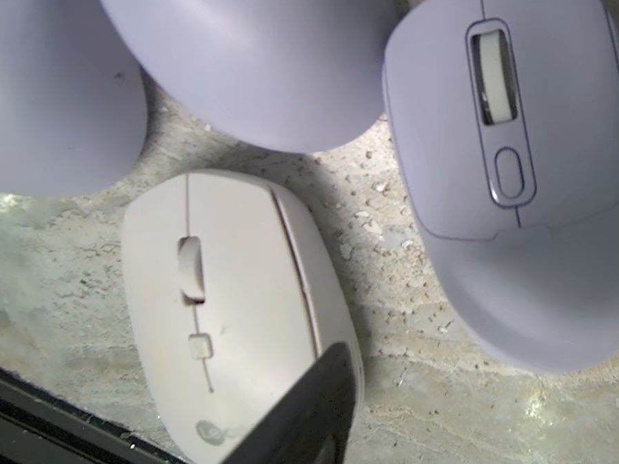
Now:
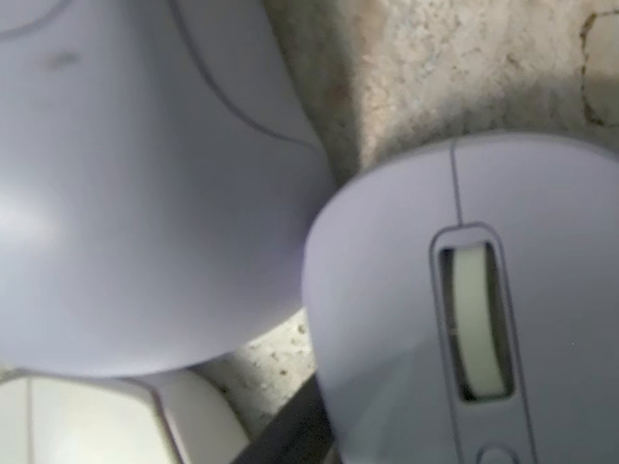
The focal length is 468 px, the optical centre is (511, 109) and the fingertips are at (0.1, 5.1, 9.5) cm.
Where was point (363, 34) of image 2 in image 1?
out of view
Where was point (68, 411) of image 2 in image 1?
[213, 196]
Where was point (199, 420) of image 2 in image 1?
[298, 219]
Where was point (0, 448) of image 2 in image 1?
[166, 224]
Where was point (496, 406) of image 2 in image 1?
[506, 125]
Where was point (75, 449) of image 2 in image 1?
[216, 222]
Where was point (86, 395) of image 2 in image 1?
[226, 184]
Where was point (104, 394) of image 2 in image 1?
[239, 183]
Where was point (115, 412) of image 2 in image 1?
[246, 195]
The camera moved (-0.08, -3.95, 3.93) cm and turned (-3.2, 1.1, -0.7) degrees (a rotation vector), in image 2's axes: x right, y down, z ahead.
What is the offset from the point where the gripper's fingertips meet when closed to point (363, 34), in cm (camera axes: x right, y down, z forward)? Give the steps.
Match in image 1: out of view, so can't triangulate
Estimated depth ≈ 7.8 cm
Right of the camera = (x - centre x) * depth / focal length = (363 - 511) * 7.8 / 468 = -2.5 cm
Down from the camera = (y - centre y) * depth / focal length = (34 - 109) * 7.8 / 468 = -1.2 cm
Offset = (right, down, depth) - fingertips = (-2.5, -1.2, 7.8) - (0.1, 5.1, 9.5) = (-2.6, -6.3, -1.7) cm
Between the fingers? no
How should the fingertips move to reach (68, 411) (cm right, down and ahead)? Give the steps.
Match in image 1: (213, 196)
Lens distortion: small
With the camera's turn undone = (213, 196) rotated by (3.2, -1.1, 0.7) degrees = (202, 166)
Shift in y = 166 - 411 = -245 px
Pixels from centre = 166 - 109 = 57 px
Depth = (focal length * move down - pixels from centre * move ahead) / shift = (468 * (-3.95) - 57 * 3.93) / (-245) = (-1848.6 - 224.01) / (-245) = -2072.61 / (-245) = 8.5 cm
Right of the camera ≈ -8.1 cm
Down from the camera ≈ 5.1 cm
Offset = (right, down, depth) - fingertips = (-8.1, 5.1, 8.5) - (0.1, 5.1, 9.5) = (-8.2, 0.0, -1.0) cm
Between the fingers? no
